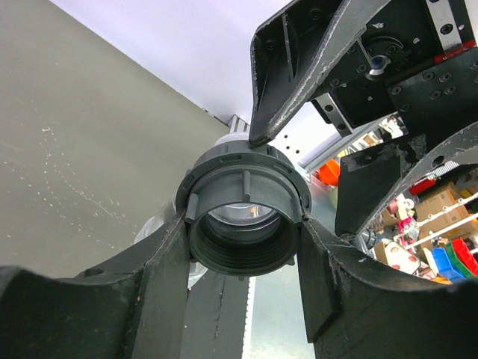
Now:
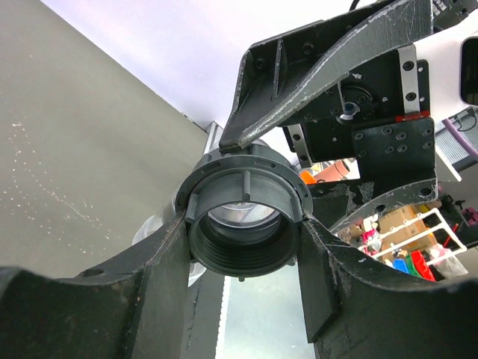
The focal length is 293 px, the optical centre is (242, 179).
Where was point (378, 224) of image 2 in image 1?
[414, 212]
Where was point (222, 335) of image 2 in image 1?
[249, 326]
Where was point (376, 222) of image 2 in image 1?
[413, 210]
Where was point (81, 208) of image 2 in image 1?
[108, 205]
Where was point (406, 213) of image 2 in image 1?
[446, 199]
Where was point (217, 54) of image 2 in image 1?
[234, 47]
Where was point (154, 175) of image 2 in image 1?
[177, 171]
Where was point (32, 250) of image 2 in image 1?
[65, 247]
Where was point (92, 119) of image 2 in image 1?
[116, 120]
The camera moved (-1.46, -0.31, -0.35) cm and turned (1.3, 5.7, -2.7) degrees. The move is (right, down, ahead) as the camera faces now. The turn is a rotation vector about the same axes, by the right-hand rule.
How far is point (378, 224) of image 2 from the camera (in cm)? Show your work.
Match in image 1: (414, 212)
Lens distortion: small
With the camera's turn undone = (414, 212) rotated by (-1.3, -5.7, 2.7) degrees = (376, 224)
Shift in x = 376 - 378 = -2 px, too small to triangulate
Depth by eye: about 379.5 cm
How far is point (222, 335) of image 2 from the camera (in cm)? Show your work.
Match in image 1: (249, 326)
Lens distortion: small
With the camera's turn undone = (249, 326) rotated by (-1.3, -5.7, 2.7) degrees = (213, 334)
Shift in x = 213 - 222 = -9 px, too small to triangulate
Depth by eye: about 49.2 cm
